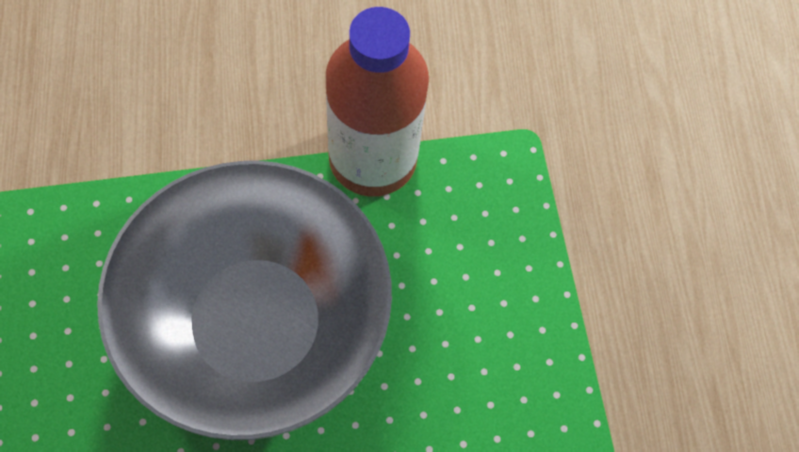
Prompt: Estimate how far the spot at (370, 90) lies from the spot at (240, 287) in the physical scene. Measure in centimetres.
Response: 14.9 cm

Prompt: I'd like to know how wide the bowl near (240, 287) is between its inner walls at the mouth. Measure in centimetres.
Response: 14.9 cm

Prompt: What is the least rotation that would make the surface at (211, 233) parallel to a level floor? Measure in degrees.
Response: 41 deg

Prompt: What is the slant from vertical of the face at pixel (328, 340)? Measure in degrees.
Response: 55 deg

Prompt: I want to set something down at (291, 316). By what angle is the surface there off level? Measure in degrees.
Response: 0 deg

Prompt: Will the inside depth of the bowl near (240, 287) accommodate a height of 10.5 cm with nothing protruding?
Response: No

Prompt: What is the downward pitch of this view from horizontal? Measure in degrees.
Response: 68 deg

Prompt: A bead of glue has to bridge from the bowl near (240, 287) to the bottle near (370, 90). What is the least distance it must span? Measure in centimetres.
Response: 2.2 cm

